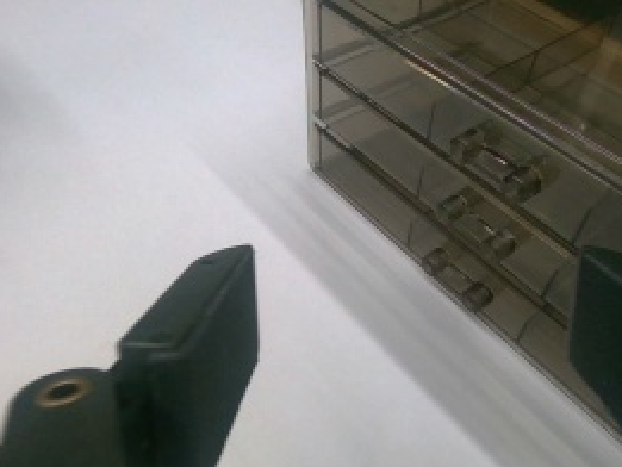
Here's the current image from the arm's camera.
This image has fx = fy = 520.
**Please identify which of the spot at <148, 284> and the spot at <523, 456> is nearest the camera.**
spot at <523, 456>

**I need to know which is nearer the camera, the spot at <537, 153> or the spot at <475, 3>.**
spot at <537, 153>

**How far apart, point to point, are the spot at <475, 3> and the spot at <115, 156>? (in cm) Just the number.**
22.3

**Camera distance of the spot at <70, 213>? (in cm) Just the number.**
28.6

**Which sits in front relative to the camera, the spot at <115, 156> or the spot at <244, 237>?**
spot at <244, 237>

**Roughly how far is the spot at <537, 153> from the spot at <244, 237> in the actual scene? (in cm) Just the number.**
15.4

